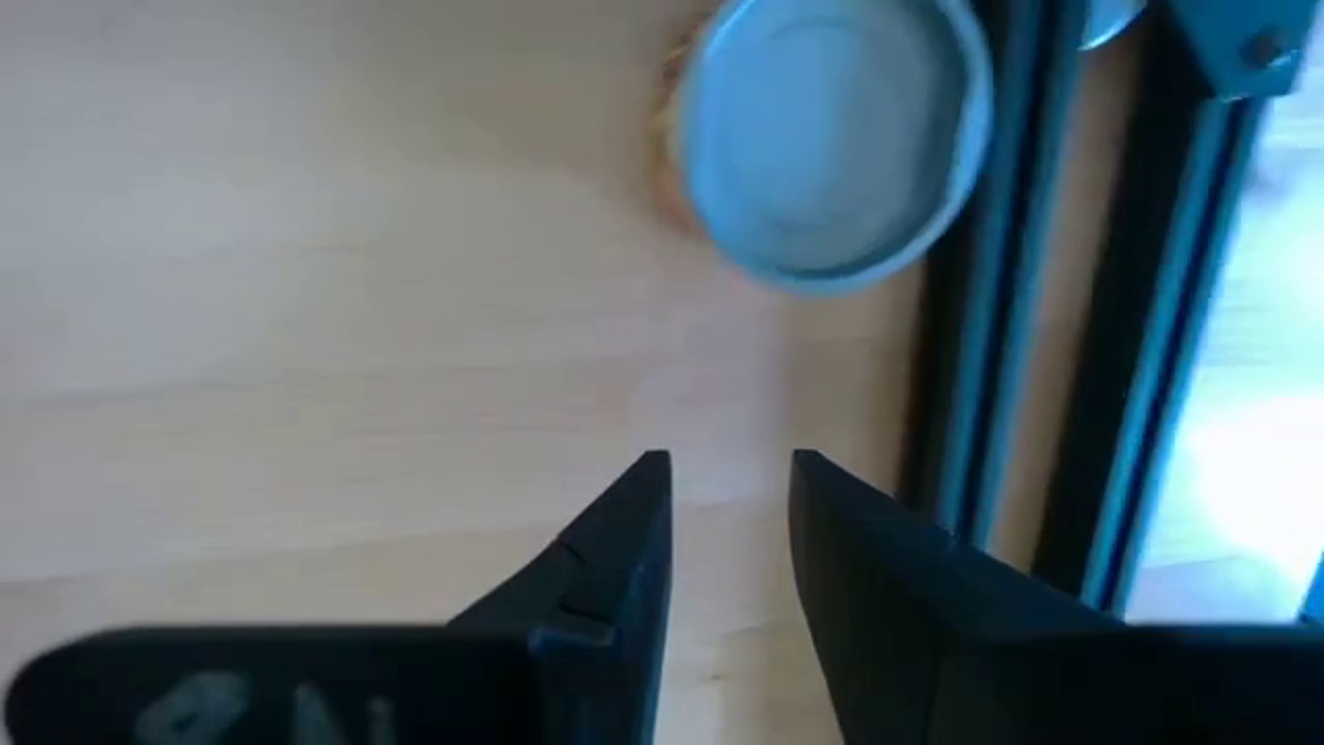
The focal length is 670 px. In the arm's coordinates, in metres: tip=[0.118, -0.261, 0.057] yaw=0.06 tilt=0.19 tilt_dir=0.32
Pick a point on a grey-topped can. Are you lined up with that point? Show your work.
Grey-topped can: at (832, 137)
Where the gripper would land: (654, 359)
Error right in the image ≈ 0.031 m
Error up in the image ≈ 0.054 m
Image right, in the arm's axes = (cos(yaw), sin(yaw)) = (cos(0.06), sin(0.06)) = (0.998, 0.060)
Image up, in the arm's axes = (-sin(yaw), cos(yaw)) = (-0.060, 0.998)
Move = error right × image right + error up × image up = 0.031 × (0.998, 0.060) + 0.054 × (-0.060, 0.998) = (0.028, 0.056) m
Target = tip + move = (0.118, -0.261) + (0.028, 0.056) = (0.146, -0.205) m
Length of the move = √(0.028² + 0.056²) = 0.063 m
Lined up (within 0.02 m)? 0.063 ≥ 0.02, so no
